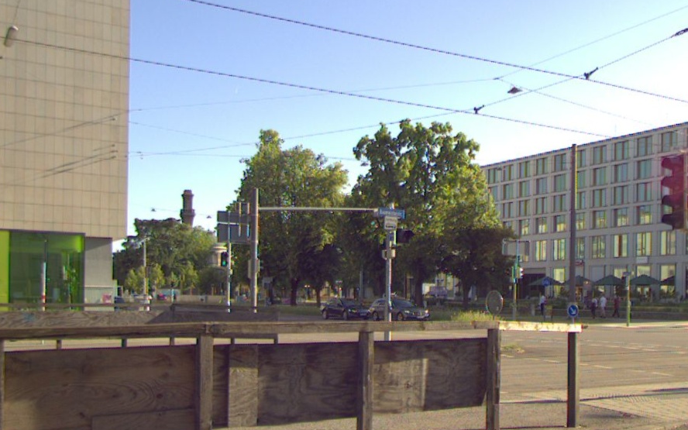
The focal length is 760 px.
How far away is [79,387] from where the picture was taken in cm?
532

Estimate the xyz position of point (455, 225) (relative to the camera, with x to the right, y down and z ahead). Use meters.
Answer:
(8.62, 0.79, 58.93)

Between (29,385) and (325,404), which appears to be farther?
(325,404)

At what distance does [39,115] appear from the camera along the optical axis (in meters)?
38.0

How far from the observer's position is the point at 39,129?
125ft

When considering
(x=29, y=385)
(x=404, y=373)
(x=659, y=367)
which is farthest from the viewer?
(x=659, y=367)

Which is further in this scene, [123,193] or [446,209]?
[446,209]

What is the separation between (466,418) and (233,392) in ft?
10.0

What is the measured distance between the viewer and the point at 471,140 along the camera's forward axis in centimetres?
6819

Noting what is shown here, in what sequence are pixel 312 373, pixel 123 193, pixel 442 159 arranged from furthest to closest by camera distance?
pixel 442 159, pixel 123 193, pixel 312 373

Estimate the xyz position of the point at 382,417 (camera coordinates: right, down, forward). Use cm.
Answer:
(41, 206, 791)

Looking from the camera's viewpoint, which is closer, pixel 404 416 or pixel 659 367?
pixel 404 416

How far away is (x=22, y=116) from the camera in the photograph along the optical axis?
3762cm

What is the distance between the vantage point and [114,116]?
1566 inches

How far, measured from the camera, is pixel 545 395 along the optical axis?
10028mm

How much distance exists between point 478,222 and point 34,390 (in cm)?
5527

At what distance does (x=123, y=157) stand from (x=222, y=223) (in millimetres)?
8146

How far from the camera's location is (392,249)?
233 ft

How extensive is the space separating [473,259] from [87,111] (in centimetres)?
3231

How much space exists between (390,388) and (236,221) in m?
29.2

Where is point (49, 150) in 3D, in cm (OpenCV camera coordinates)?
(-1440, -294, 3810)

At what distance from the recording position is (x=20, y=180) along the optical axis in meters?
37.3

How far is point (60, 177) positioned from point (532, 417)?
34.3m
